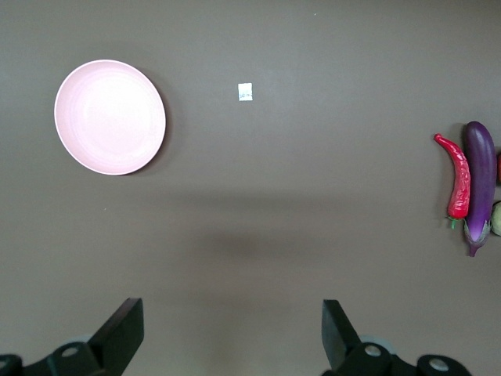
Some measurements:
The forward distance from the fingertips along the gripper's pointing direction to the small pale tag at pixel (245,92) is 399 mm.
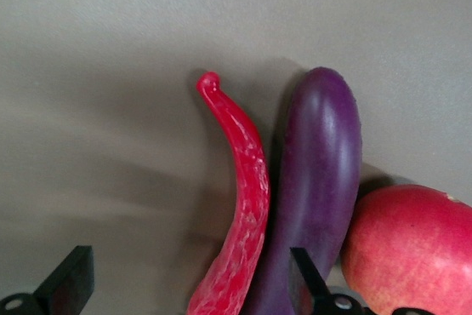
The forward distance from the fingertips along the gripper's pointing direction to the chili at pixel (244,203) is 17 mm.
